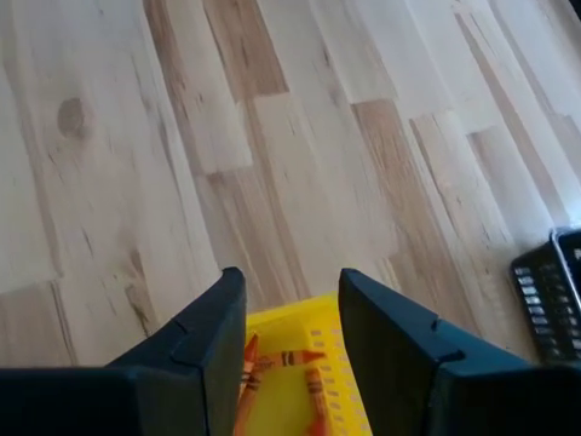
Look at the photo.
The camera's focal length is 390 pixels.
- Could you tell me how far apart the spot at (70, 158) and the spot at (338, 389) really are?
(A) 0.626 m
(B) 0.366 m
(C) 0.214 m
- C
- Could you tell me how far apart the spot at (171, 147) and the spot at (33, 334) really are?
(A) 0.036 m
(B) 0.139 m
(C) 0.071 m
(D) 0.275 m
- B
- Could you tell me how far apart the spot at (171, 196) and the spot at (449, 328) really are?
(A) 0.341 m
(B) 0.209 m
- B
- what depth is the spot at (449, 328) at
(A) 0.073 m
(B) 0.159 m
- A
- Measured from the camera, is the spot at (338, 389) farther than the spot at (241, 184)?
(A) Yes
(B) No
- B
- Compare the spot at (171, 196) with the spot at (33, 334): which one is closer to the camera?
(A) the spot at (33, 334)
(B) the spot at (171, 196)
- A
